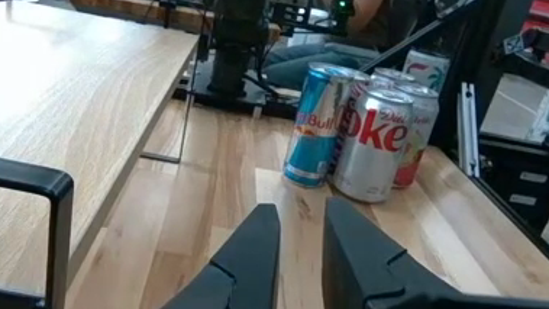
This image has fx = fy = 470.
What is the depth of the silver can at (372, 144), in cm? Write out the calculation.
Physical size ~ 12.5 cm
Edge pixels: (358, 200), (387, 90)
Apparent size = sqrt((387 - 358)**2 + (200 - 90)**2) = 114 px
Depth = focal length * physical size / apparent size = 470 * 12.5 / 114 = 51.5 cm
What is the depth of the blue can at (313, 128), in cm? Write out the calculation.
Physical size ~ 13.8 cm
Edge pixels: (293, 180), (339, 67)
Apparent size = sqrt((339 - 293)**2 + (180 - 67)**2) = 122 px
Depth = focal length * physical size / apparent size = 470 * 13.8 / 122 = 53.2 cm
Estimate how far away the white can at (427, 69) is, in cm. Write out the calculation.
Physical size ~ 5.6 cm
Edge pixels: (406, 63), (445, 75)
Apparent size = sqrt((445 - 406)**2 + (75 - 63)**2) = 41 px
Depth = focal length * physical size / apparent size = 470 * 5.6 / 41 = 64.2 cm
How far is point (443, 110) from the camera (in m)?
0.76
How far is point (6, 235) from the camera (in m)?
0.14
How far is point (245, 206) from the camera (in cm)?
47.9
